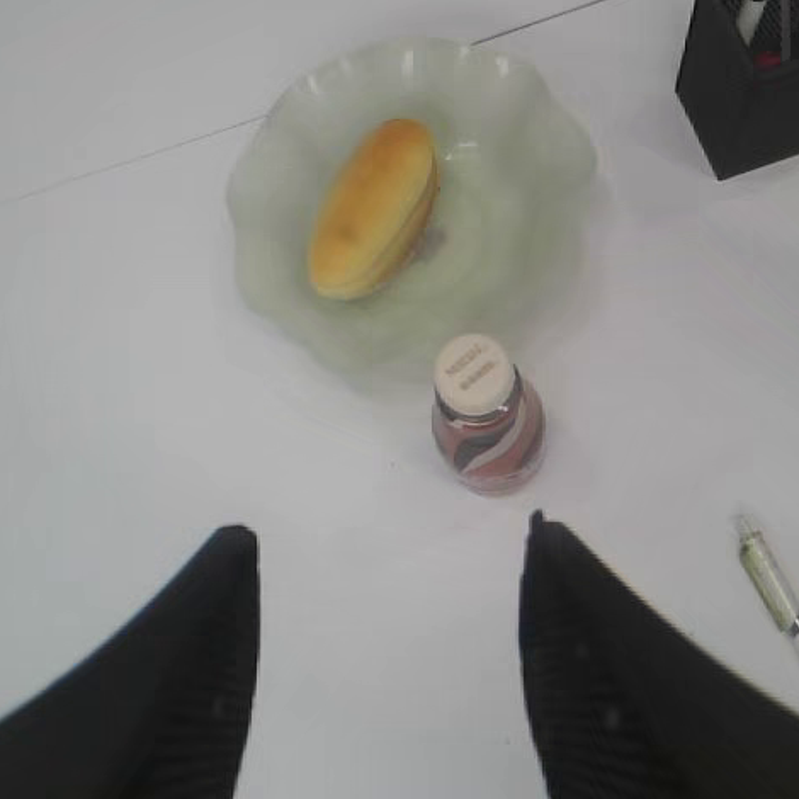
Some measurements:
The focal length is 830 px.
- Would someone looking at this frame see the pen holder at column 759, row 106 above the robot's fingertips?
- yes
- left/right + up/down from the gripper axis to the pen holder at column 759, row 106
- right 197 millimetres and up 40 millimetres
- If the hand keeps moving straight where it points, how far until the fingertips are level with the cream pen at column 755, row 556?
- around 274 millimetres
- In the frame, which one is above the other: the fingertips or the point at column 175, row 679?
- the fingertips
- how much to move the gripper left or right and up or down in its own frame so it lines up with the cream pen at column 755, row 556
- right 195 millimetres and down 179 millimetres
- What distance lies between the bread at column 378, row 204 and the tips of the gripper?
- around 380 millimetres
